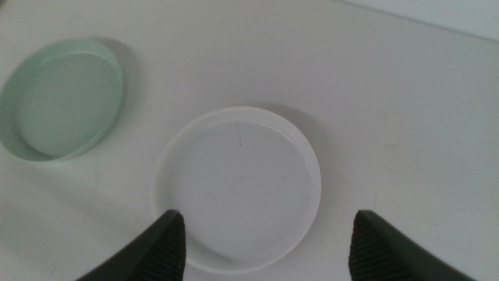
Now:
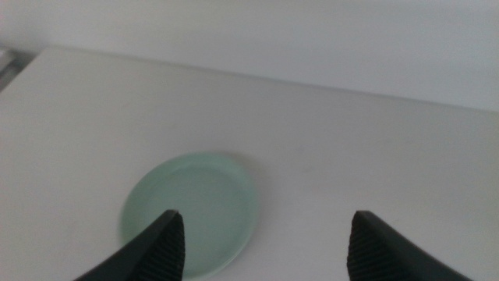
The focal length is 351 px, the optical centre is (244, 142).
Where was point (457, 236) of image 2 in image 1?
out of view
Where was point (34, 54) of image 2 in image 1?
out of view
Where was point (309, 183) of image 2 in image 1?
[397, 158]
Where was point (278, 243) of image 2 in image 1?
[346, 236]
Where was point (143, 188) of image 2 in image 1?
[180, 137]
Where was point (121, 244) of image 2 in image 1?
[152, 207]
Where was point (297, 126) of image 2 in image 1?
[390, 71]
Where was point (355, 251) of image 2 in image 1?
on the gripper
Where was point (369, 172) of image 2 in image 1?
[488, 152]
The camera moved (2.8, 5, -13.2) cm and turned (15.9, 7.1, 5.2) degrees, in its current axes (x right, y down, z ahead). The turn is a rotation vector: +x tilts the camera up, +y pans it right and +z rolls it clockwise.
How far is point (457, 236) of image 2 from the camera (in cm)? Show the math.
Match in image 1: out of view, so can't triangulate
Estimated depth ≈ 43.6 cm
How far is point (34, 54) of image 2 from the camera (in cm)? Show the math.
Match in image 1: out of view, so can't triangulate
Estimated depth ≈ 81.9 cm
